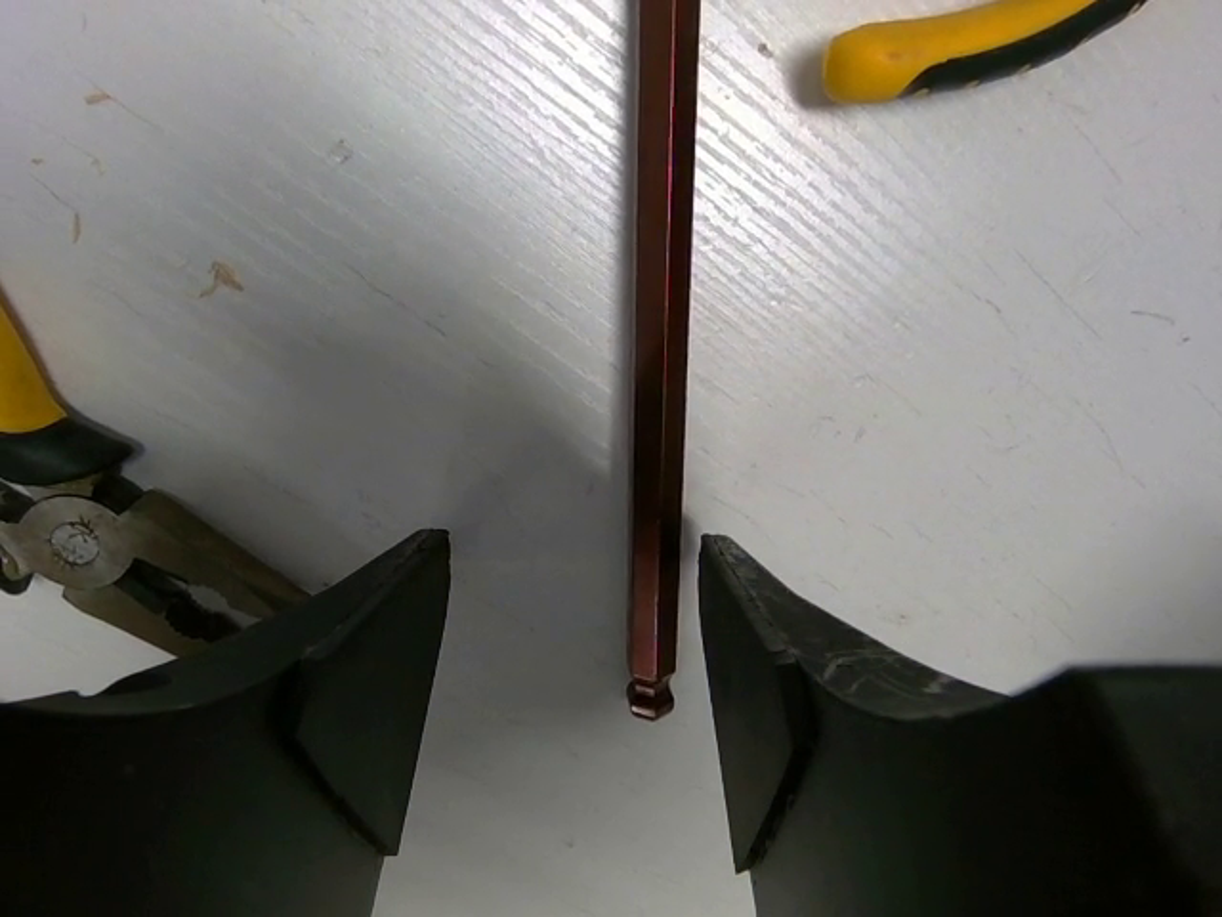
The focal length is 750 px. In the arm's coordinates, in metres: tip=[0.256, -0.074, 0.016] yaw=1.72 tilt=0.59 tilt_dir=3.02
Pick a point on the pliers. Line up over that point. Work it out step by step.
Pliers: pixel (138, 562)
Where the gripper would land: (565, 538)
Error right in the picture ≈ -0.082 m
Error up in the picture ≈ 0.001 m
Picture right, in the arm's axes = (cos(yaw), sin(yaw)) = (cos(1.72), sin(1.72)) = (-0.149, 0.989)
Picture up, in the arm's axes = (-sin(yaw), cos(yaw)) = (-0.989, -0.149)
Move = error right × picture right + error up × picture up = -0.082 × (-0.149, 0.989) + 0.001 × (-0.989, -0.149) = (0.011, -0.081) m
New position = tip + move = (0.256, -0.074) + (0.011, -0.081) = (0.267, -0.155) m
Length of the move = √(0.011² + (-0.081)²) = 0.082 m
Lined up already (within 0.02 m)? 0.082 ≥ 0.02, so no
